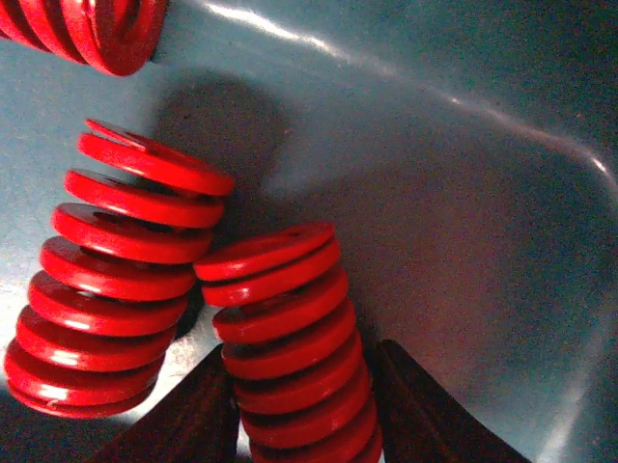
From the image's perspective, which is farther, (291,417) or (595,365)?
(595,365)

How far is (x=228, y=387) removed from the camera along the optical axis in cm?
7.4

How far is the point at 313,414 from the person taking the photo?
0.069m

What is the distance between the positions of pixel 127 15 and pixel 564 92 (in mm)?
91

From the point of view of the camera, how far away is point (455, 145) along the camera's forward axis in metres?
0.091

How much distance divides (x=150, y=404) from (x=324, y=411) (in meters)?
0.055

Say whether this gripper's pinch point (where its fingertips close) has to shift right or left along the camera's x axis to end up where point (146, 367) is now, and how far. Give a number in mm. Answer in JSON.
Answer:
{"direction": "left", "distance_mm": 33}

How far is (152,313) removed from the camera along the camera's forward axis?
0.070m

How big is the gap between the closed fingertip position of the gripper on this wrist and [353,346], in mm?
26

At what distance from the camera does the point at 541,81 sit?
0.078 metres

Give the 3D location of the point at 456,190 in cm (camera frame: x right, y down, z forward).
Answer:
(3.7, -1.0, 9.3)

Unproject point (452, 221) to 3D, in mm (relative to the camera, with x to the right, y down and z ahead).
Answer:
(37, -2, 94)

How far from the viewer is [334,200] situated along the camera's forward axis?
0.300 feet

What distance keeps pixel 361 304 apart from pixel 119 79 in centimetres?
7.9

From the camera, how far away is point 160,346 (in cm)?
7.4

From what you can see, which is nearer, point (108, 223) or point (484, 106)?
point (108, 223)

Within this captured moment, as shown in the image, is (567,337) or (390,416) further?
(567,337)

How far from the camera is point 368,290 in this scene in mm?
96

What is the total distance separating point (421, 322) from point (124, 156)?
3.12 inches

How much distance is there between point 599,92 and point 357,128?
49 millimetres

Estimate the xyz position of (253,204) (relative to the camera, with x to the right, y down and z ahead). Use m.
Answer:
(-0.013, -0.006, 0.091)

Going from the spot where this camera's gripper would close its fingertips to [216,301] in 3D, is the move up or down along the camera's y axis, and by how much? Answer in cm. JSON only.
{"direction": "up", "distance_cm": 2.0}

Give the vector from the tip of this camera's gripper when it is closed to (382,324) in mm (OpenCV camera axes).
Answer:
(19, -8, 2)

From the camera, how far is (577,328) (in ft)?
0.329

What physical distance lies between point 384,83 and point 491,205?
0.040m
